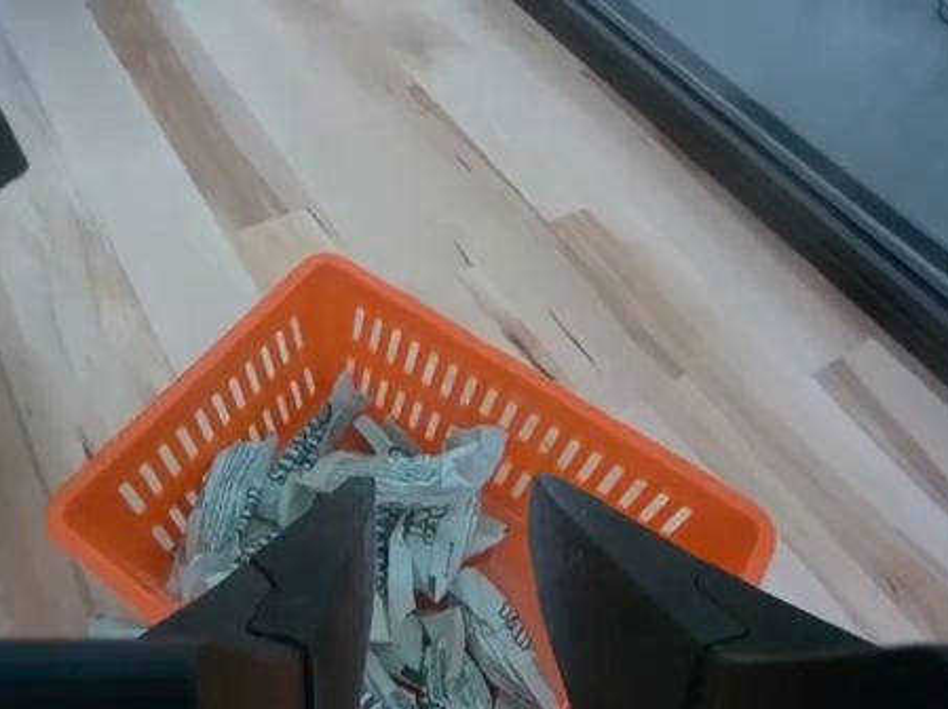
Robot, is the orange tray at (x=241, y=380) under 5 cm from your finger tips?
No.

